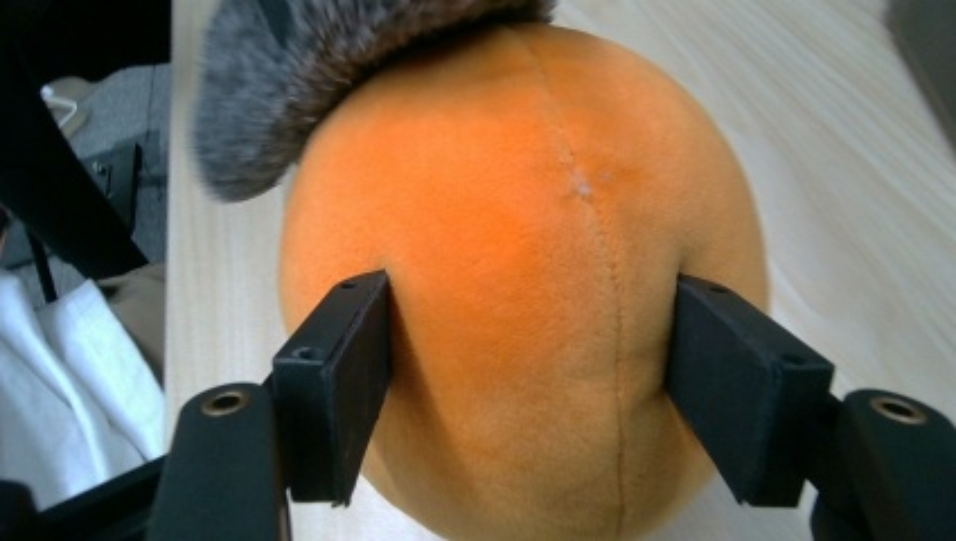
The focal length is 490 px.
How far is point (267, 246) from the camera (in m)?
0.214
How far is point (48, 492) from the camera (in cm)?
22.7
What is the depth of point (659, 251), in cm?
8.6
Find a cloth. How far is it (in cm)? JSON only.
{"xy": [82, 393], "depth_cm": 25.5}
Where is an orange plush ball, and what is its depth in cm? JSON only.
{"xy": [519, 172], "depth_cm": 8.4}
